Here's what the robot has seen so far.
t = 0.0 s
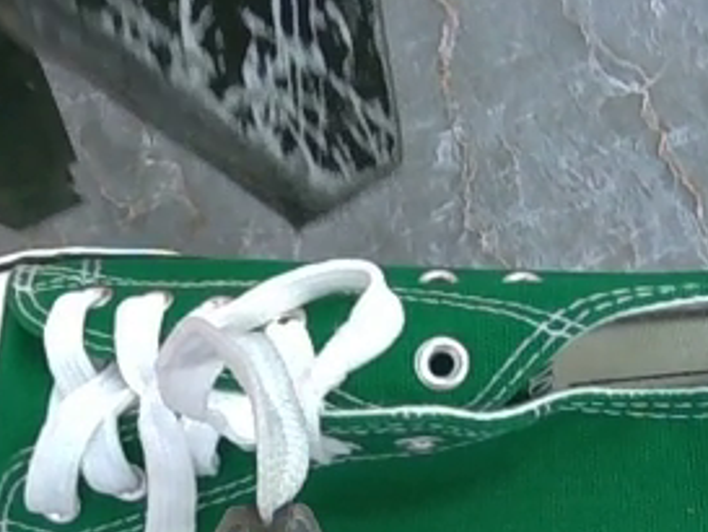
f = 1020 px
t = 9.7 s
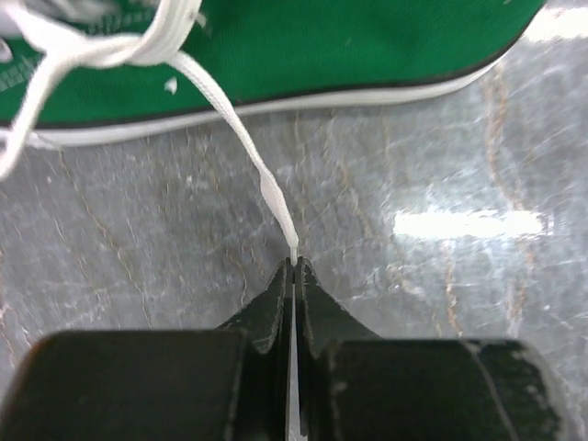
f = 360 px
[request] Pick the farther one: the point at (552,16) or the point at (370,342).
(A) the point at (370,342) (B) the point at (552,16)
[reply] (B)
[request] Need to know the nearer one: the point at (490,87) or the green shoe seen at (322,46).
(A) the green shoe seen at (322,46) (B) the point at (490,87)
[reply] (A)
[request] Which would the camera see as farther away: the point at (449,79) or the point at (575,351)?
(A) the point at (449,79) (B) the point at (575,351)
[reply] (B)
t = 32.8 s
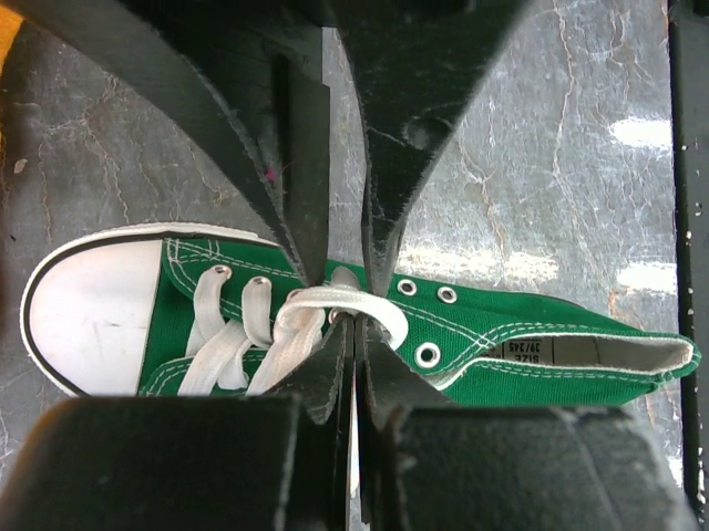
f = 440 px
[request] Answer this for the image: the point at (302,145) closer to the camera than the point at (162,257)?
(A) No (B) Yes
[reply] (B)
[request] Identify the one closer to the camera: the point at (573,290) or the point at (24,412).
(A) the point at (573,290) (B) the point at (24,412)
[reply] (B)
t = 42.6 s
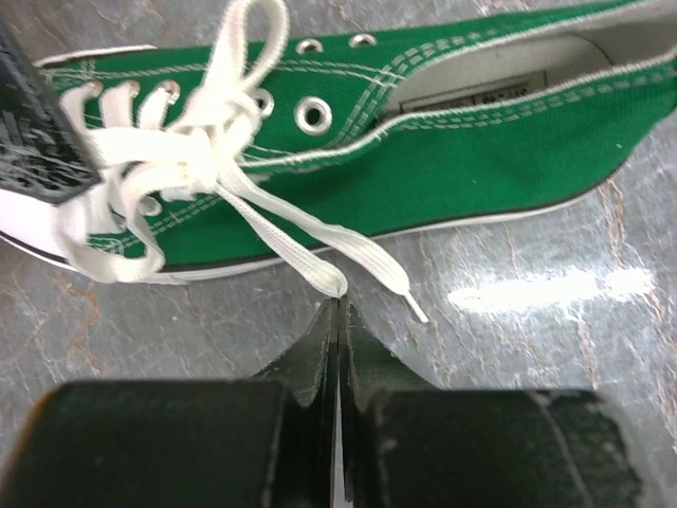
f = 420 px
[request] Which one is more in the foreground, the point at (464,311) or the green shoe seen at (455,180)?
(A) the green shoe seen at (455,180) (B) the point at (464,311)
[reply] (A)
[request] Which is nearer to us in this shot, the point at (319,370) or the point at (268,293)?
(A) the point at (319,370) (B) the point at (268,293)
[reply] (A)
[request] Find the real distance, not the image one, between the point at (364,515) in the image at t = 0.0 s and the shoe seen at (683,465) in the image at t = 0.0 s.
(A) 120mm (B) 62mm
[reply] (B)
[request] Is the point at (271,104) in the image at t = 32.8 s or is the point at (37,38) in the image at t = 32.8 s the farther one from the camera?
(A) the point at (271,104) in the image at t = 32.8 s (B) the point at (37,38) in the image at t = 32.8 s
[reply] (B)
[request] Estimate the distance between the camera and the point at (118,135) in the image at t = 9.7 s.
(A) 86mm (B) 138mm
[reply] (B)
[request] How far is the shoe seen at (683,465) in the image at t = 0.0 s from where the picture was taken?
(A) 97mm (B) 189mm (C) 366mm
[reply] (B)
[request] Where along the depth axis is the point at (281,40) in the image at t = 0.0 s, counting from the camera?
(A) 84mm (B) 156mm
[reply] (A)
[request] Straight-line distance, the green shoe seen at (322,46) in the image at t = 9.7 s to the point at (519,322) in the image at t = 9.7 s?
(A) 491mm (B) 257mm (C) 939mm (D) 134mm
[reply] (D)
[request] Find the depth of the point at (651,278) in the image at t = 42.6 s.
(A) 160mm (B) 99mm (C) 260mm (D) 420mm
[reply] (A)
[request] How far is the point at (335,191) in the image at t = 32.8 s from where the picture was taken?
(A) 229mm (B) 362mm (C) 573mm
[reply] (A)
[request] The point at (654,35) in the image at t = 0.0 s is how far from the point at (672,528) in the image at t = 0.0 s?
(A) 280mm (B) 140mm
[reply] (B)
